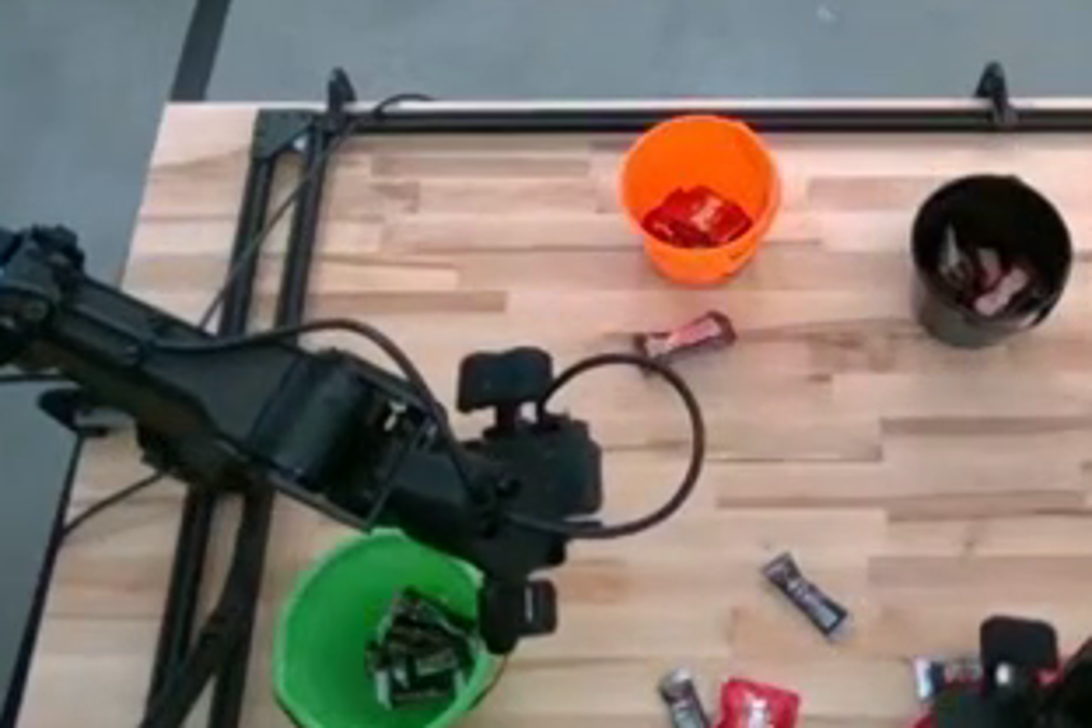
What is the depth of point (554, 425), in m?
0.667
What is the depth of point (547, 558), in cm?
70.9
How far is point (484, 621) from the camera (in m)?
0.692
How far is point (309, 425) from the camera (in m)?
0.574
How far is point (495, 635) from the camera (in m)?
0.684
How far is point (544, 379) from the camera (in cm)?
73.4
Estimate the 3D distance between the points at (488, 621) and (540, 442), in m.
0.119
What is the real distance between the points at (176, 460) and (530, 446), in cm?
37.9
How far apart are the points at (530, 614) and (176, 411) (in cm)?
37.3
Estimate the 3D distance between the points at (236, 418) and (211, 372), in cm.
3.4
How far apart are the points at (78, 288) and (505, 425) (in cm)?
26.1
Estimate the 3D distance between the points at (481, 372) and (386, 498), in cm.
16.8
